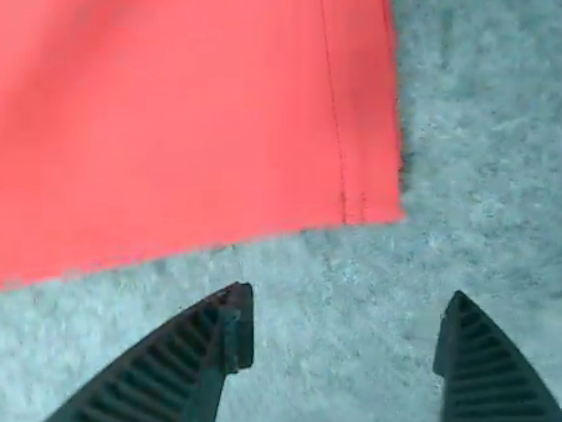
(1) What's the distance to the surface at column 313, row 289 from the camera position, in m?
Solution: ~0.205 meters
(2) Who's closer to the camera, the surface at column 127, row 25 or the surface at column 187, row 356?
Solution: the surface at column 187, row 356
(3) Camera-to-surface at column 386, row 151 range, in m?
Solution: ~0.189 meters
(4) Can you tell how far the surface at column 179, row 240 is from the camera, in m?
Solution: ~0.201 meters
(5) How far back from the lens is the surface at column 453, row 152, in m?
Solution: ~0.189 meters
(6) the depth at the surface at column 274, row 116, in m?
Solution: ~0.187 meters
